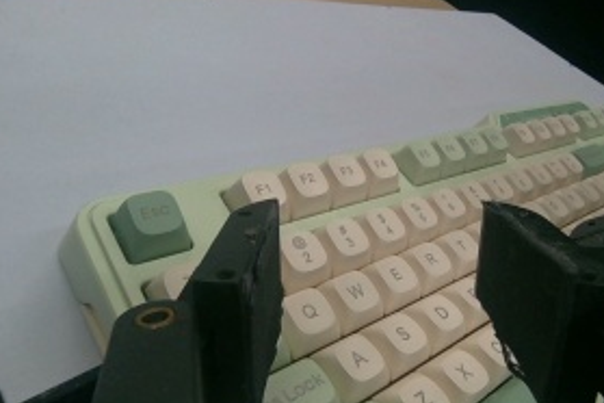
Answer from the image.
Input: Which way must the camera pan, left or right, for the green esc key at (146,222) to leave the frame without ever passing the middle?
Output: right
Input: Which side of centre, right or left, is the only one the green esc key at (146,222) is present in?
Output: left
